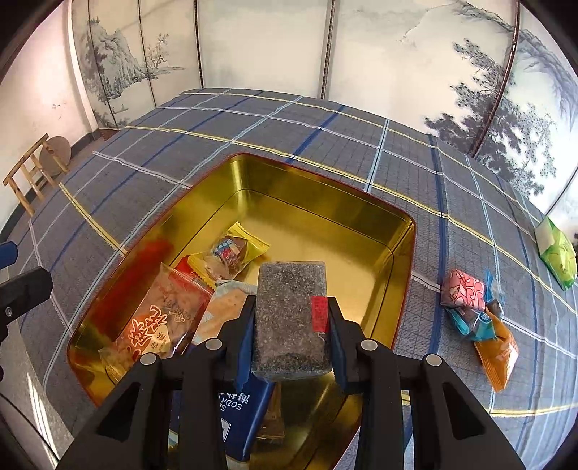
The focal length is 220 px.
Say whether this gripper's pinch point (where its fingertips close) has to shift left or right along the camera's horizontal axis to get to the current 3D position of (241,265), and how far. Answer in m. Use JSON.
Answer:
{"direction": "left", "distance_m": 0.038}

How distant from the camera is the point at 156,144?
1.002 feet

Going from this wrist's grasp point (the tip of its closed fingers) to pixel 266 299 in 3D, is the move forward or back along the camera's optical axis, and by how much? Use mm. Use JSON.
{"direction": "back", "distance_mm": 24}

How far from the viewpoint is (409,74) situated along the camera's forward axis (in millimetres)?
395

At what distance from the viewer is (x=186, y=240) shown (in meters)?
0.19

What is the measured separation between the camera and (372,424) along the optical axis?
0.04 m

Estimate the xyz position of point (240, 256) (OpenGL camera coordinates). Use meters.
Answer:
(-0.037, -0.008, -0.164)

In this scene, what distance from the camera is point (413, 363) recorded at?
0.07 metres

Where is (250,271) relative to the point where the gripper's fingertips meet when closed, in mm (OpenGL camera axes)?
(-34, 15, -51)

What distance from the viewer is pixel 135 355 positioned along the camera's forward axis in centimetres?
10.1

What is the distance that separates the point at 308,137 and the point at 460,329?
31.6cm

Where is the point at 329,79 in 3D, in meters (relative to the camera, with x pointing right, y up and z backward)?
(0.117, 0.490, -0.519)

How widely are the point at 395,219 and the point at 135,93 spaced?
1490mm

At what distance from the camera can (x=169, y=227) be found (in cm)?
15.8

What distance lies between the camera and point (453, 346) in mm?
143

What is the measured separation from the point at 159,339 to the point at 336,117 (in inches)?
17.30

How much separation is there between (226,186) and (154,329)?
14.7cm

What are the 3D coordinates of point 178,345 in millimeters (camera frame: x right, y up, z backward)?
(-68, -61, -114)

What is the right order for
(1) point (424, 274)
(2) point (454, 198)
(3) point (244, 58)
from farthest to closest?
(3) point (244, 58) → (2) point (454, 198) → (1) point (424, 274)

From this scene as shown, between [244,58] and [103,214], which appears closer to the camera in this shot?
[103,214]

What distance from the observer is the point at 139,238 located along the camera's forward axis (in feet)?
0.44

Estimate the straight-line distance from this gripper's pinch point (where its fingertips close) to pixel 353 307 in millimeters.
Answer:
64

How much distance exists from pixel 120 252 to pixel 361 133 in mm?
396

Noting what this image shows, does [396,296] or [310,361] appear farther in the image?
[396,296]

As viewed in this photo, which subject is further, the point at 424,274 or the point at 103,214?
the point at 103,214

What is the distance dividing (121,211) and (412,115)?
69.7 cm

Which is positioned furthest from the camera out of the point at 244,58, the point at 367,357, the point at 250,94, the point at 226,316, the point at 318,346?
the point at 244,58
